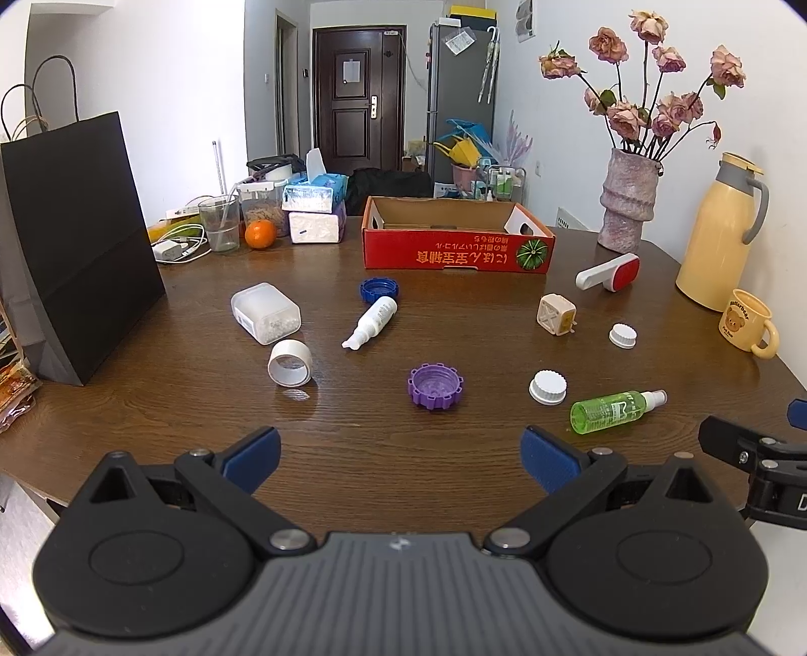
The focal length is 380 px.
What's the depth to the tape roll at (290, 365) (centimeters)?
38.1 centimeters
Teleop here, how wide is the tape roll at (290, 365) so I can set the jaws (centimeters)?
4.6 centimeters
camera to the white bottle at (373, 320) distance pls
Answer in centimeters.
45.5 centimeters
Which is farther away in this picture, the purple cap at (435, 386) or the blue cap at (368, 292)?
the blue cap
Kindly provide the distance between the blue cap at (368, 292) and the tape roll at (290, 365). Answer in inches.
7.1 inches
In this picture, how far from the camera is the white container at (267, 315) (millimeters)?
441 millimeters
